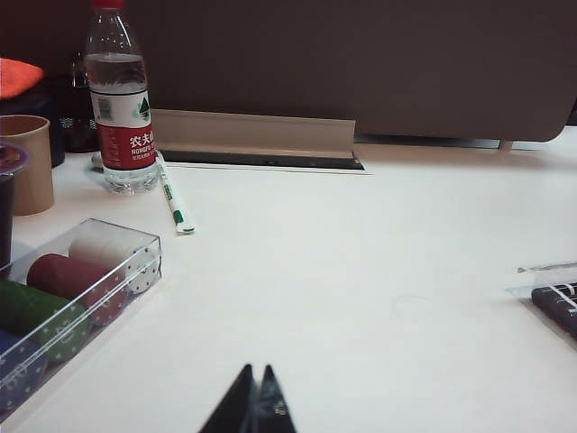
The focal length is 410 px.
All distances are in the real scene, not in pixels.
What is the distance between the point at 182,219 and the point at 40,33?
0.410 m

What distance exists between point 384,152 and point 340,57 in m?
0.182

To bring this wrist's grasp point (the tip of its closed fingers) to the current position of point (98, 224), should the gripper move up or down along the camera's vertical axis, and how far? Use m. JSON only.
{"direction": "up", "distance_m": 0.032}

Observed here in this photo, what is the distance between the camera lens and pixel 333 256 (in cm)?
42.4

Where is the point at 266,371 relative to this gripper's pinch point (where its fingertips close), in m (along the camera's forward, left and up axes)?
(0.195, 0.012, -0.070)

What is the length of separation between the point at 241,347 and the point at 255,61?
0.497 meters

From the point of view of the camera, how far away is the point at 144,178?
0.515 m

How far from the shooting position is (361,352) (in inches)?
12.30

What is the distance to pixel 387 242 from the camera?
1.505 ft

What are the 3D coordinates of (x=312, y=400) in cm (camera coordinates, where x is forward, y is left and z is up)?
(27.1, -1.1, -12.1)

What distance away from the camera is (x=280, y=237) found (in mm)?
450

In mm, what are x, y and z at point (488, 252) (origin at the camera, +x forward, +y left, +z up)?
(457, -213, -38)

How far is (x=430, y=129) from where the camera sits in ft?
2.462

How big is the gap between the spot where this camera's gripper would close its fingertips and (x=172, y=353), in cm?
22.6

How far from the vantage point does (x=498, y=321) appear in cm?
35.5

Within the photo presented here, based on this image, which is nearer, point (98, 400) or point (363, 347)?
point (98, 400)

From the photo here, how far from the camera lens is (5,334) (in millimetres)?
260

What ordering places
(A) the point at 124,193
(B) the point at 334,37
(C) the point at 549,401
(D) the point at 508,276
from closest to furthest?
(C) the point at 549,401, (D) the point at 508,276, (A) the point at 124,193, (B) the point at 334,37

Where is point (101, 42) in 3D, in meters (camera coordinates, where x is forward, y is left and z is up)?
(0.432, 0.204, 0.184)

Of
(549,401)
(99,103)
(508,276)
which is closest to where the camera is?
(549,401)

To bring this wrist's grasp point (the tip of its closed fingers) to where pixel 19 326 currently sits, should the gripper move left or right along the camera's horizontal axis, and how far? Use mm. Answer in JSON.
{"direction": "left", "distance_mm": 172}

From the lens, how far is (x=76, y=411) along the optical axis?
0.252 metres

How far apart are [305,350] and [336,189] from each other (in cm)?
30.5

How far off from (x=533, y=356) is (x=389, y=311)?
4.48 inches

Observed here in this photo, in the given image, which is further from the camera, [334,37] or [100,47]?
[334,37]

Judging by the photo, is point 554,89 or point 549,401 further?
point 554,89

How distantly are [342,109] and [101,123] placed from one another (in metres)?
0.398
